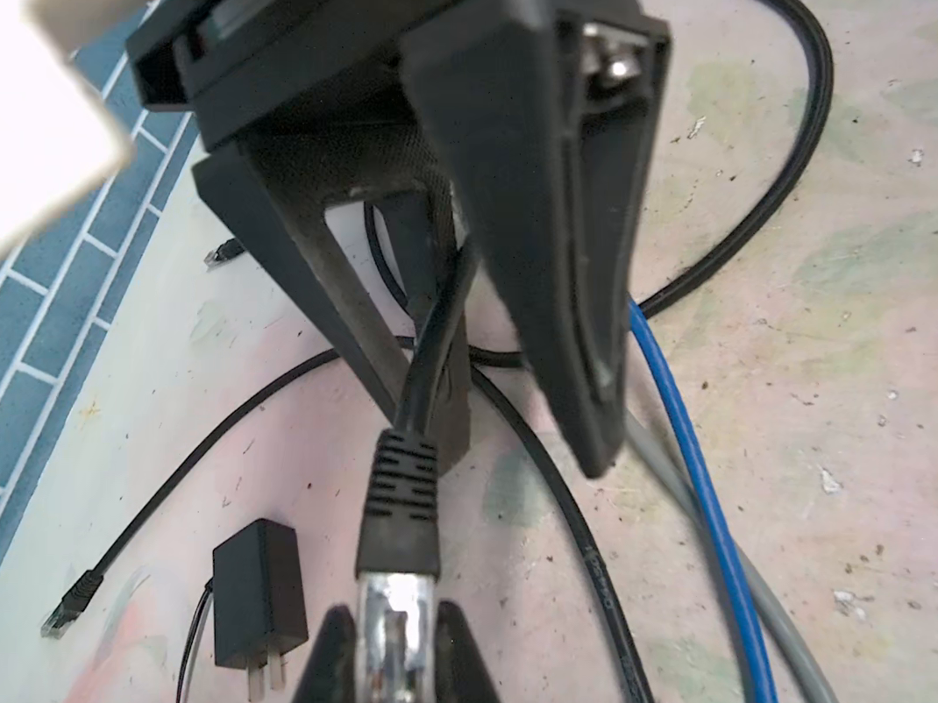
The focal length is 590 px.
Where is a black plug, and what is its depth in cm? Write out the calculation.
Pixel: (256, 587)
Edges: (215, 610), (305, 609)
Apparent size = sqrt((305 - 215)**2 + (610 - 609)**2) = 90 px
Physical size ~ 4.0 cm
Depth = focal length * physical size / apparent size = 590 * 4.0 / 90 = 26.2 cm
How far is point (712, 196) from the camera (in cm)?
24.7
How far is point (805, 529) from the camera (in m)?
0.178
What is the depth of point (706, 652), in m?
0.178
